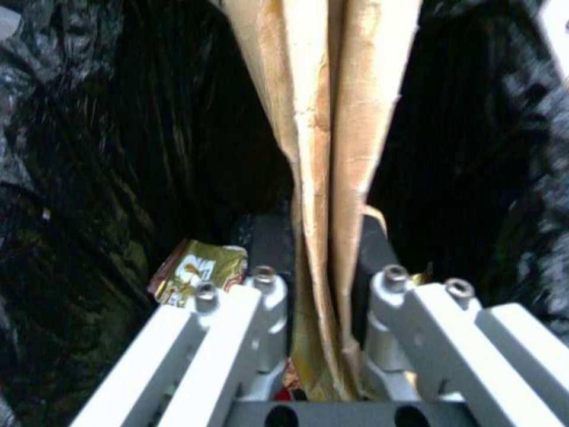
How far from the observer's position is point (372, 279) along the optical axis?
0.086 metres

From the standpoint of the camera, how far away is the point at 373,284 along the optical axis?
83 mm

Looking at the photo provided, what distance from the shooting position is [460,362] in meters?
0.056
